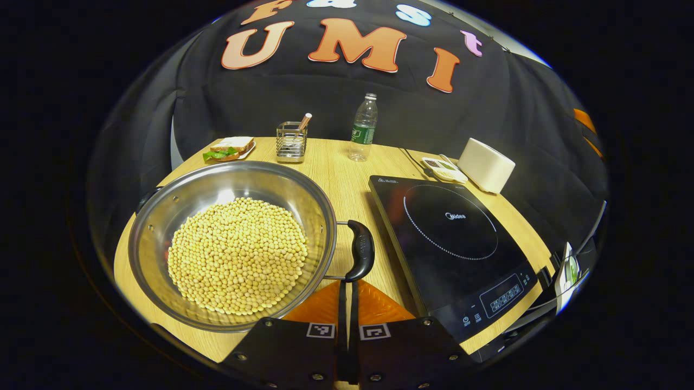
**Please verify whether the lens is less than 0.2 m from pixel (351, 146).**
no

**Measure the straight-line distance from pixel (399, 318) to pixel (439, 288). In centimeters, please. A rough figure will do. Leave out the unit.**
10

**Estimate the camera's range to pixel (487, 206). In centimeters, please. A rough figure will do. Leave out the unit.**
39

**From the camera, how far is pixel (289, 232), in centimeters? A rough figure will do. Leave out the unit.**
22

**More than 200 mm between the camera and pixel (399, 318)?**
no

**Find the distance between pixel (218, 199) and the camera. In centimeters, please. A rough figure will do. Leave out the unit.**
24

